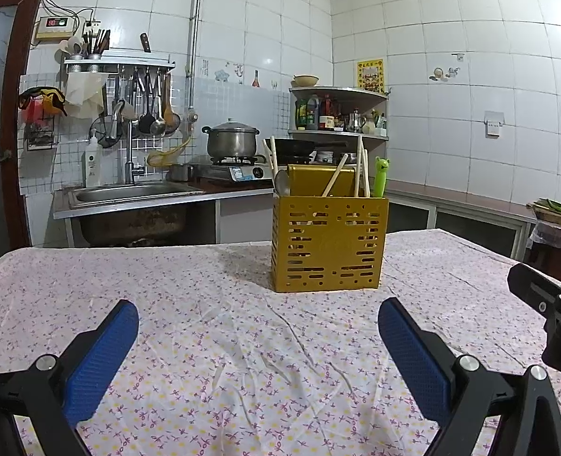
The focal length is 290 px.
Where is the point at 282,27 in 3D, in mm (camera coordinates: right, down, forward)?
(44, -1483, 1801)

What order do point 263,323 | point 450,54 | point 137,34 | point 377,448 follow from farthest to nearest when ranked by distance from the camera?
point 450,54, point 137,34, point 263,323, point 377,448

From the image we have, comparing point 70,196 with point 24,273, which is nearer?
point 24,273

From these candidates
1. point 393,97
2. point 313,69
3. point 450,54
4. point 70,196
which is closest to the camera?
point 70,196

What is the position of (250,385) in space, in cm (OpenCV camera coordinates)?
(-2.2, 13.1, 21.6)

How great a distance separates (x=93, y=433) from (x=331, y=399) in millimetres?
184

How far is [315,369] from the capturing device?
0.785 feet

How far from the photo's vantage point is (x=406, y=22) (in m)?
1.658

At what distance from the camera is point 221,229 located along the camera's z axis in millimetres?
1181

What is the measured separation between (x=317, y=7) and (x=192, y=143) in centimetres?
171.2

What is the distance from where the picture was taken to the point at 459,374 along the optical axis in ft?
0.200

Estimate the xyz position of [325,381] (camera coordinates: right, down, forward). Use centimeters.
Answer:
(4.1, 13.2, 22.5)

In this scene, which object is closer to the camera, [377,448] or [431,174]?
[377,448]

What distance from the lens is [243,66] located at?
66.06 inches

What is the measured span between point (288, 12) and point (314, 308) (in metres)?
2.279

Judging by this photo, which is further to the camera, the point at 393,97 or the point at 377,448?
the point at 393,97

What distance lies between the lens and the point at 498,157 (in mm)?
1457

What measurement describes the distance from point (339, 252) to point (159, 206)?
0.836 meters

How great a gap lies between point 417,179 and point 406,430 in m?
2.041

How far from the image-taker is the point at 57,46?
2.930 ft

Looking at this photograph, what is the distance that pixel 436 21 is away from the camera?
1487mm

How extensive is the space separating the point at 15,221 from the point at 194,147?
108.2 centimetres

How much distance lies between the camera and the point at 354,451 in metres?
0.152
